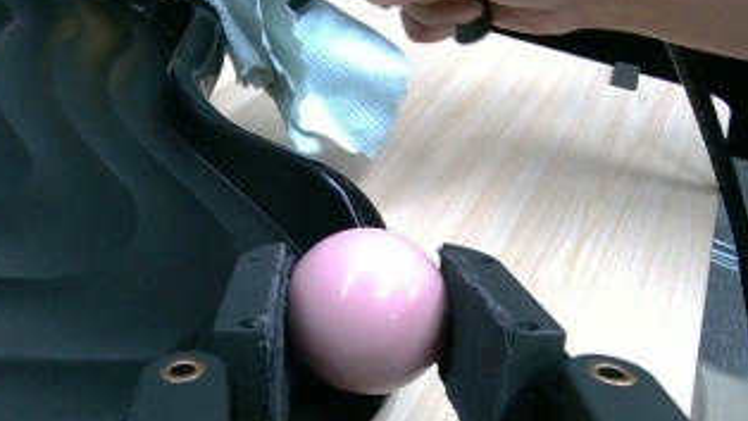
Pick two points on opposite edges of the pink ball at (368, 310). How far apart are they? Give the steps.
Actual size ≈ 2.8 cm
Edge pixels: (368, 229), (368, 393)
Size in pixels = 393 - 229 = 164 px
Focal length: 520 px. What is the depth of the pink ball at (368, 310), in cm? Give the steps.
Depth = focal length * actual size / size in pixels = 520 * 2.8 / 164 = 8.9 cm
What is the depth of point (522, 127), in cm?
39.0
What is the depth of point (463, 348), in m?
0.085
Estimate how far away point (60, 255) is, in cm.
14.3
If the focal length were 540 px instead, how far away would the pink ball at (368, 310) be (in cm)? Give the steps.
Depth = focal length * actual size / size in pixels = 540 * 2.8 / 164 = 9.2 cm
